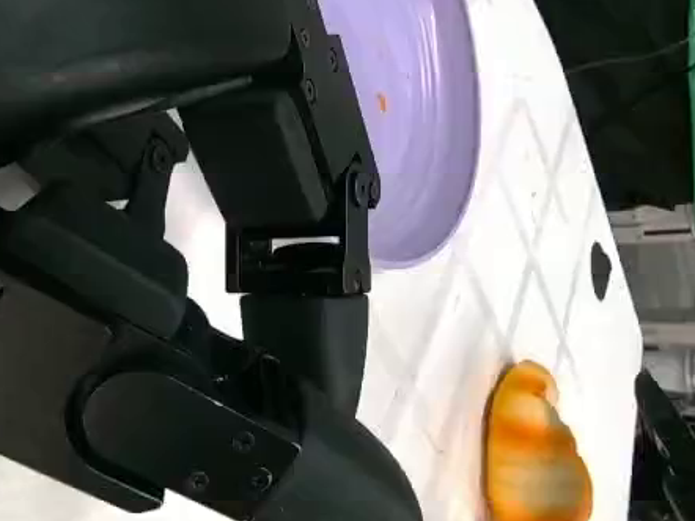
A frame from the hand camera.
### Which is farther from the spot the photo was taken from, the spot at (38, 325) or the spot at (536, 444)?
The spot at (536, 444).

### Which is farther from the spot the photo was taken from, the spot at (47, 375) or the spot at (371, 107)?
The spot at (371, 107).

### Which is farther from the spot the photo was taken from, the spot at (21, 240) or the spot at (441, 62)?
The spot at (441, 62).

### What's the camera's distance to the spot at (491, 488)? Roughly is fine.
378 millimetres.

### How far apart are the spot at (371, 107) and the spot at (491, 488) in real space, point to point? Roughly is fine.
236 millimetres.

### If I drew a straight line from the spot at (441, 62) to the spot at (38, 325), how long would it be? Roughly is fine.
303 millimetres.

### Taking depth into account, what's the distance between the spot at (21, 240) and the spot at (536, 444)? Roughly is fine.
360 millimetres.

